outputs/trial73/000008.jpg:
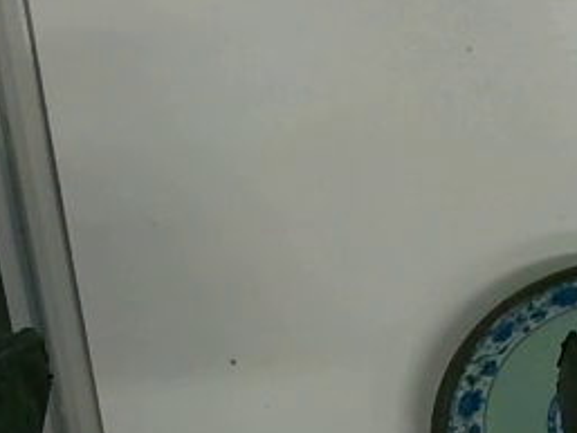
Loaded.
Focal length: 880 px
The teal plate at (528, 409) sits 35.6 centimetres from the camera.
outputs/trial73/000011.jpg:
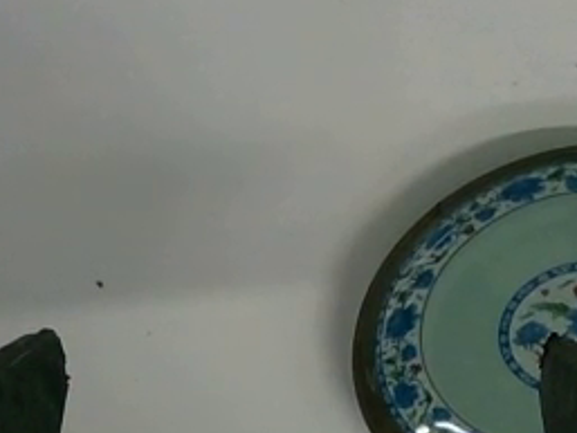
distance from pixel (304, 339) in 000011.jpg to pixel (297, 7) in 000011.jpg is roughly 11.3 centimetres
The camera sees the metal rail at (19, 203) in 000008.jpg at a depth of 41.7 centimetres.
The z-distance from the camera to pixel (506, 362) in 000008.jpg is 35.2 centimetres.
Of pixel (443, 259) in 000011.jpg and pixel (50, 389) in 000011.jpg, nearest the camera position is pixel (50, 389) in 000011.jpg.
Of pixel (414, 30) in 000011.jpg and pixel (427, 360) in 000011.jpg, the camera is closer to pixel (414, 30) in 000011.jpg.
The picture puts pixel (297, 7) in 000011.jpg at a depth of 25.0 centimetres.
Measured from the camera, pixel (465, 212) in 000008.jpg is 34.7 centimetres away.
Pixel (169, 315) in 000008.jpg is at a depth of 37.6 centimetres.
